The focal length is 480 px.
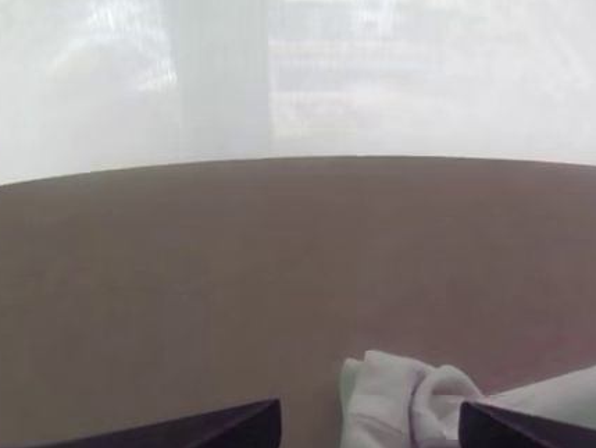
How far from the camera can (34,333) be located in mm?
153

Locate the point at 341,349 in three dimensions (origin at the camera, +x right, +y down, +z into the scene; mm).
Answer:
(13, 39, 146)

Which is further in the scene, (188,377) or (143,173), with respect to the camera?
(143,173)

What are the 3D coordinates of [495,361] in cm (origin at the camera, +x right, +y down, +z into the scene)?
(6.4, 4.4, 14.2)

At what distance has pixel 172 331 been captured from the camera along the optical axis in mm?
152

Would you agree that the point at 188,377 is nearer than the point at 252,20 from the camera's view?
Yes

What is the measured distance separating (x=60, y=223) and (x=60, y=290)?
0.031 metres

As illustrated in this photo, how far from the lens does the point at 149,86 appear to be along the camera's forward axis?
390 millimetres

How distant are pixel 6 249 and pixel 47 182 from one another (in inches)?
1.38

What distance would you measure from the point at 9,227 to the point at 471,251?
18.9 cm

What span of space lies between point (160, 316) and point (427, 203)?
106 millimetres

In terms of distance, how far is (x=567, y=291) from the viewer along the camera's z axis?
6.12 inches

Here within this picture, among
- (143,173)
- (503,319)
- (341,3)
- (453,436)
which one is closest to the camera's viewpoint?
(453,436)

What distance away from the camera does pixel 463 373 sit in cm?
13.6

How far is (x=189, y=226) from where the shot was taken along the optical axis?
17.6 cm

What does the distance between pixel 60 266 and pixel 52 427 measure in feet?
0.200

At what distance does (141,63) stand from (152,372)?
0.995 feet

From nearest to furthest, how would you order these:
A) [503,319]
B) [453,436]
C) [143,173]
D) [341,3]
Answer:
1. [453,436]
2. [503,319]
3. [143,173]
4. [341,3]

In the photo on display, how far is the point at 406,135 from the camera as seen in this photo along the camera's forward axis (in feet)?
1.437

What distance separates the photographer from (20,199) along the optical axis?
0.189m

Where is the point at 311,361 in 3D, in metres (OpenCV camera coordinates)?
(0.004, 0.042, 0.145)

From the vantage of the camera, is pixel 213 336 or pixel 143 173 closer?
pixel 213 336

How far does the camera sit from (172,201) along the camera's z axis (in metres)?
0.183
